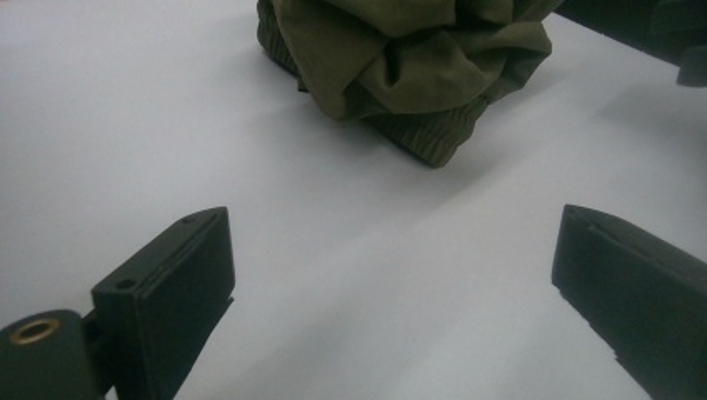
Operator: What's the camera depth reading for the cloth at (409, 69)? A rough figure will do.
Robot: Approximately 163 millimeters.
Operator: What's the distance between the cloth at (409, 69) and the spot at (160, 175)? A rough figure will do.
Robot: Approximately 138 millimeters.
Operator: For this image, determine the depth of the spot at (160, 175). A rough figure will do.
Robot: Approximately 191 millimeters.
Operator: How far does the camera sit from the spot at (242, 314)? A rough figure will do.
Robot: Approximately 149 millimeters.
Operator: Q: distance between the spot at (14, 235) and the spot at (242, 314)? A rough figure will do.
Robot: Approximately 107 millimeters.
